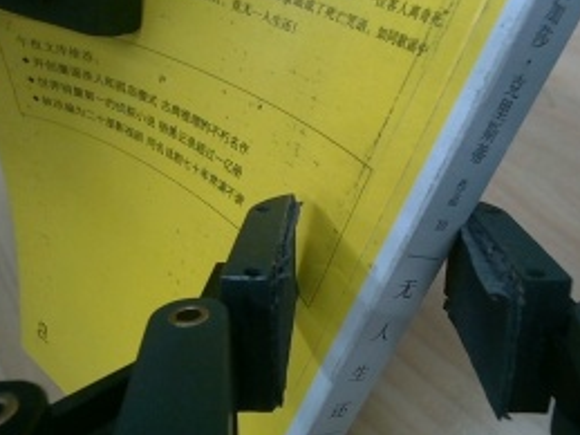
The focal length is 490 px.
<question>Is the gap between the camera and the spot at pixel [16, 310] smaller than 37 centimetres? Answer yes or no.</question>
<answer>yes</answer>
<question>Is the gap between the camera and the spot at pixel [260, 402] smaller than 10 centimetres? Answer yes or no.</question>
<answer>yes</answer>
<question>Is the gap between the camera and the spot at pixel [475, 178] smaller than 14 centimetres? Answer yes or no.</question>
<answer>yes</answer>
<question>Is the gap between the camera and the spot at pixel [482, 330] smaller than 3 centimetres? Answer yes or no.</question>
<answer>no</answer>
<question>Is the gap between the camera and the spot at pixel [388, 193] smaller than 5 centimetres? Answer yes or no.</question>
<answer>no</answer>
